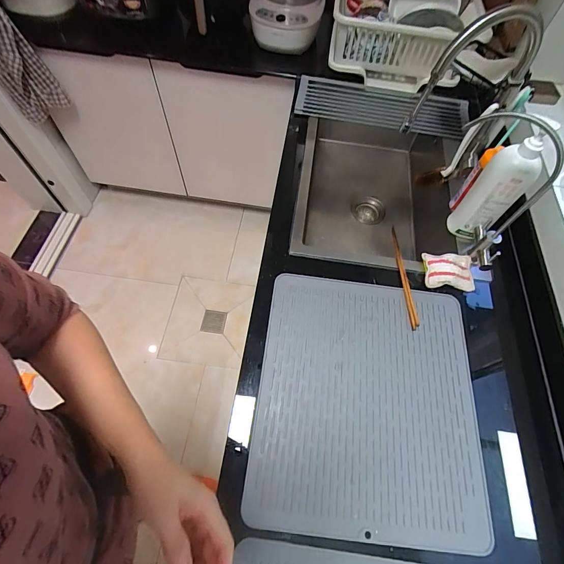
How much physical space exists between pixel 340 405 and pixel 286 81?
955mm

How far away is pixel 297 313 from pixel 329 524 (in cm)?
35.0

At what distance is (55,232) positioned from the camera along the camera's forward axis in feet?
5.477

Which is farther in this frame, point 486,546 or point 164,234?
point 164,234

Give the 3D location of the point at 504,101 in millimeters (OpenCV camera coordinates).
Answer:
(473, -384, 701)

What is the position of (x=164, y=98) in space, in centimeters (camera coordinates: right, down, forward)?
(-45.2, -70.6, 130.3)

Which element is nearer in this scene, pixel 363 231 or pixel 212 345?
pixel 363 231

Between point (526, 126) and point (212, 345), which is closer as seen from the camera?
point (526, 126)

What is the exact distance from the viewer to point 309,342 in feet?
2.139

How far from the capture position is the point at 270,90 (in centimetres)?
110.2

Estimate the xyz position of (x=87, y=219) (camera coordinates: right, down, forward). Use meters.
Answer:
(-0.930, -0.300, 1.639)

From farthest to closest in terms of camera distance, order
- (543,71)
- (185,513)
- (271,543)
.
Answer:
(543,71) > (271,543) > (185,513)

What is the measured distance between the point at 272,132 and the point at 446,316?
951 mm

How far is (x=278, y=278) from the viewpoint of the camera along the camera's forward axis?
712mm

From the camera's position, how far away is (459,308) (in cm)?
69.7

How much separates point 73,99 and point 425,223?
1.441 metres

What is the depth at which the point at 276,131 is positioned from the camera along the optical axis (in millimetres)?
1267

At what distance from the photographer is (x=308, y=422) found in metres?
0.590

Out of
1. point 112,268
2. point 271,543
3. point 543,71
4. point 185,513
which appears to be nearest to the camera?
point 185,513

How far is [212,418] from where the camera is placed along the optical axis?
136.6 centimetres

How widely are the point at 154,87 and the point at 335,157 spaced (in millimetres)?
734

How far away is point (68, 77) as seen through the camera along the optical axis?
130.6cm

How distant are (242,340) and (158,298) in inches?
17.22
